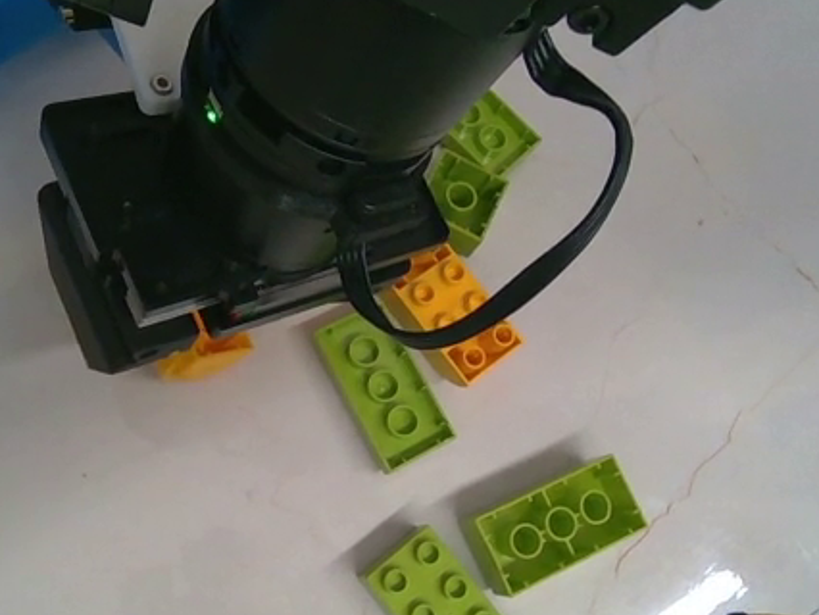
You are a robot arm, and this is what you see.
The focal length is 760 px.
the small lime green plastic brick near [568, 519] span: 7cm
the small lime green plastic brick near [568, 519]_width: 3cm
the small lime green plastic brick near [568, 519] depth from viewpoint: 29cm
